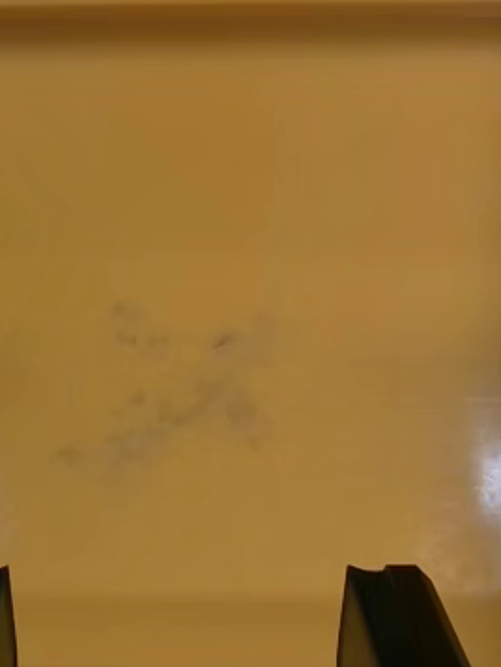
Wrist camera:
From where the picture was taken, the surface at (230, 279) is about two hundred fifty-four millimetres away.
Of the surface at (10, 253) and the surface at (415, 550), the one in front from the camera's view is the surface at (10, 253).
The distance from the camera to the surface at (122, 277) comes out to two hundred fifty-one millimetres.
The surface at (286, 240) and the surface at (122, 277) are fifty-seven millimetres apart.
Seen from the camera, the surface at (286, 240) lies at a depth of two hundred forty-nine millimetres.
